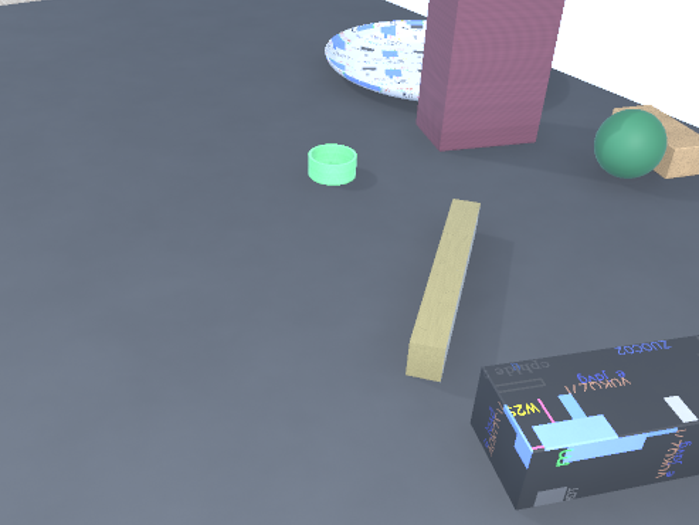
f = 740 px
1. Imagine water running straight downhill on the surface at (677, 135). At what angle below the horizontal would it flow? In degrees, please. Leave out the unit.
0
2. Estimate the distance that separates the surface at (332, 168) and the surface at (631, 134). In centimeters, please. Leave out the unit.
24.0
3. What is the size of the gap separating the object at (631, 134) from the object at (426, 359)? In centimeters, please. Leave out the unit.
14.4
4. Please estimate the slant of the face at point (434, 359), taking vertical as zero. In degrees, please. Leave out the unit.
1
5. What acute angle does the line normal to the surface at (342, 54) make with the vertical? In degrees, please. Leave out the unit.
21
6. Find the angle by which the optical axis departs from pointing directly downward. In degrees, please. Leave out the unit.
56
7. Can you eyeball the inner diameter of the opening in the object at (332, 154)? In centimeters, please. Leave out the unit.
3.6
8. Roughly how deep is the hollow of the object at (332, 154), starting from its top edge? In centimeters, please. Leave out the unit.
1.6
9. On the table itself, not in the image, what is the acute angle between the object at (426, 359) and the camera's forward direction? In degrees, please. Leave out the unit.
13
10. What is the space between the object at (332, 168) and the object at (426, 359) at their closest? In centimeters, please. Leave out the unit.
9.9
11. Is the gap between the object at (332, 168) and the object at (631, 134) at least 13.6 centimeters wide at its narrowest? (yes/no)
yes
